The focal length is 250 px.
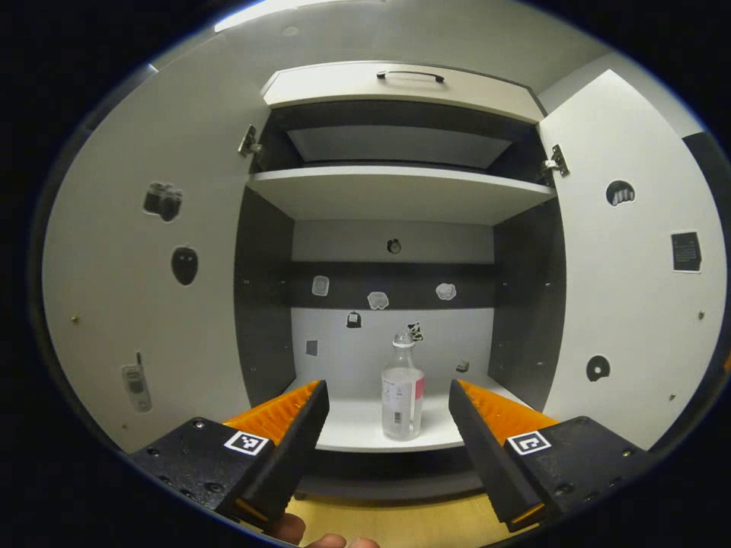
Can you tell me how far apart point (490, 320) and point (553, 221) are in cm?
30.4

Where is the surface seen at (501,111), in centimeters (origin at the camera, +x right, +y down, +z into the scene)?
(21.8, -31.8, 27.5)

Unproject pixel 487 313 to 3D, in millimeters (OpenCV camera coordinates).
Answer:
(279, 102, 501)

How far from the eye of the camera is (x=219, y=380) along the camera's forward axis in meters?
0.218

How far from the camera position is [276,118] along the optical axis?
334 mm

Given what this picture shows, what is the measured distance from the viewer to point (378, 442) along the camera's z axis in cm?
28.1

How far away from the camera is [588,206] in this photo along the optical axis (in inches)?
7.98

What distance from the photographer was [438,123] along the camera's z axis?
351mm

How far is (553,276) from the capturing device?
0.957 feet

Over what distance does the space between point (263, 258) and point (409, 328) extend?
0.336 meters

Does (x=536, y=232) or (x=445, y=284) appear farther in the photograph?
(x=445, y=284)

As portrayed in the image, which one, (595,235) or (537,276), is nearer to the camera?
(595,235)

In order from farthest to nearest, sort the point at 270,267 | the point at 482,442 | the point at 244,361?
the point at 270,267, the point at 244,361, the point at 482,442

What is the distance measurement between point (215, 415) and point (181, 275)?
172 millimetres

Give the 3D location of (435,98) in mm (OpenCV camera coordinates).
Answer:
(102, -324, 284)

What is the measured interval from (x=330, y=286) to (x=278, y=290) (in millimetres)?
118

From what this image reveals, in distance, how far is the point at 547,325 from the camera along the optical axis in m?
0.298

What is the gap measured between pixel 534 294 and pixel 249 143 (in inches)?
20.80

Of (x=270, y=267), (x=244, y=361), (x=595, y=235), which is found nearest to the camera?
(x=595, y=235)

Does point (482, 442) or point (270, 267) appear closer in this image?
point (482, 442)

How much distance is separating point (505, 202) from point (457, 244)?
0.182 metres

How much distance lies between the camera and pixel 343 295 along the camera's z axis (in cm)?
52.4

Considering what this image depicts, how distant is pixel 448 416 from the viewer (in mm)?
338
